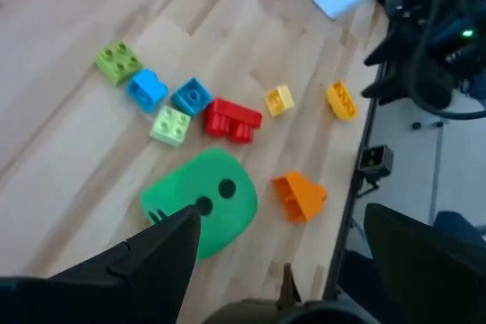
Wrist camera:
Question: If I'm looking through this camera, how far away is the green dotted foam die at <209, 184>? Tell me briefly.
Answer: It's 0.249 metres away.

Question: If I'm looking through this camera, how far away is the blue single-stud brick at <147, 90>? Tell me briefly.
Answer: It's 0.285 metres away.

Question: I'd like to know the width of the blue single-stud brick at <147, 90>. Tell me briefly.
Answer: 0.034 metres or so.

